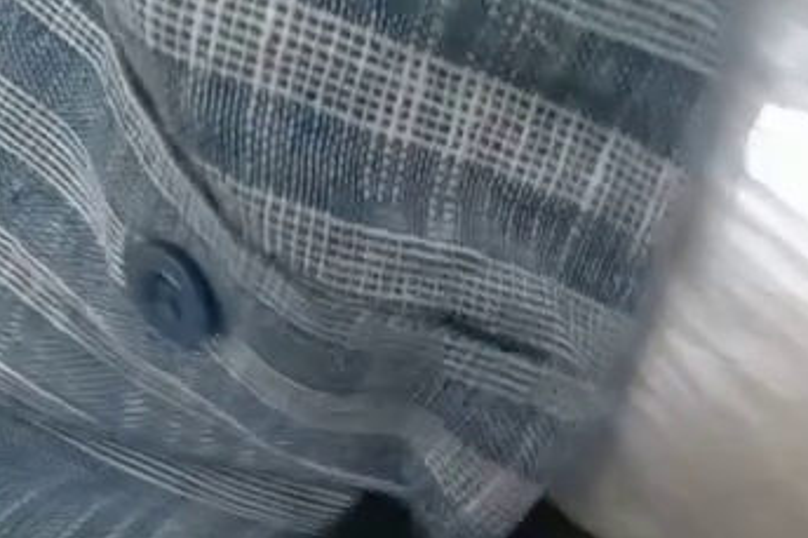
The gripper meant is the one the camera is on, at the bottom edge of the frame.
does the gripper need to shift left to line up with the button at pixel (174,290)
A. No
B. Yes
B.
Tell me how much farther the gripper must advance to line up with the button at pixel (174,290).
0.6 centimeters
